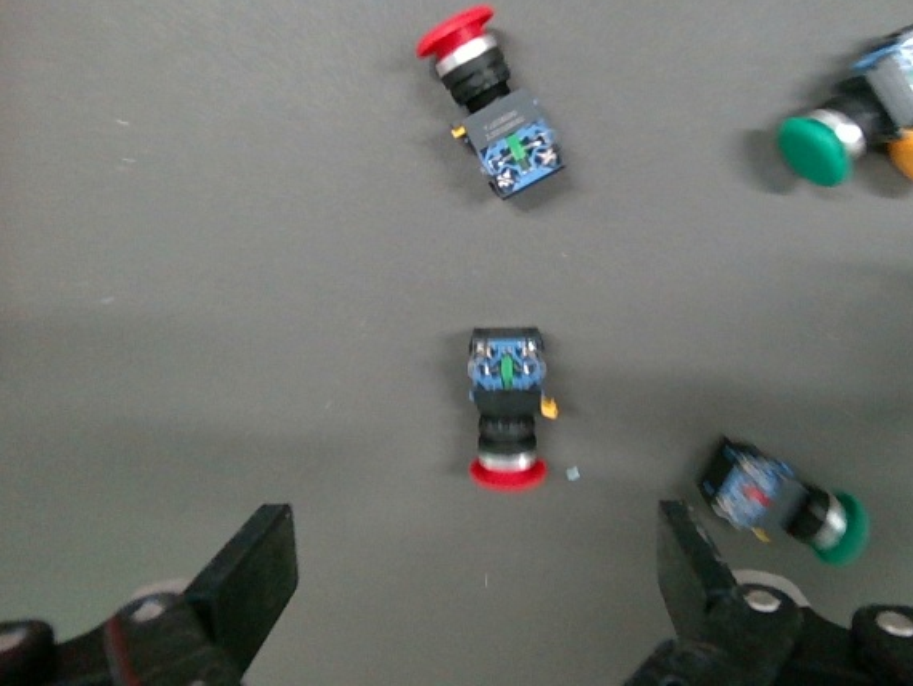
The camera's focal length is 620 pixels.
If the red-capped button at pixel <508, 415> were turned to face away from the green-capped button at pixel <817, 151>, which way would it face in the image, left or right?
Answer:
left
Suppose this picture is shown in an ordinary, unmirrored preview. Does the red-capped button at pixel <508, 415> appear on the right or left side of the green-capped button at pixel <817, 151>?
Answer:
left
